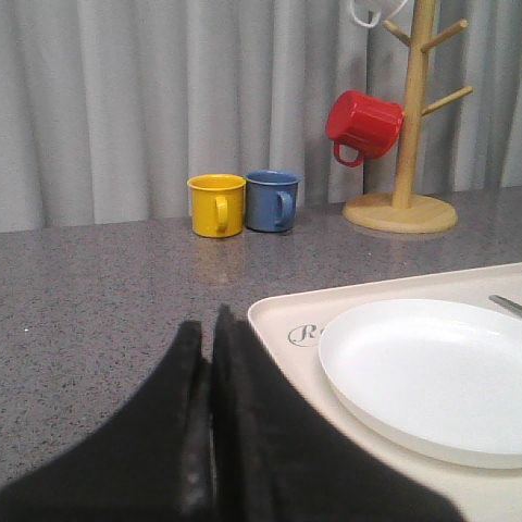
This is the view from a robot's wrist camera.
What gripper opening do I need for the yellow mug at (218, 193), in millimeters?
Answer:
67 mm
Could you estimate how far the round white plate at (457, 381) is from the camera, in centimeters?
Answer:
39.2 cm
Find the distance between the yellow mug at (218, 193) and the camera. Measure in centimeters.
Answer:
66.5 cm
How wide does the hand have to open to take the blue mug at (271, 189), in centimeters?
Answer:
6.7 cm
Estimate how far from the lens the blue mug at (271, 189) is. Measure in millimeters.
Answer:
685 mm
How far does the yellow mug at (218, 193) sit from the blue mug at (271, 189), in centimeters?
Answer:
7.2 cm
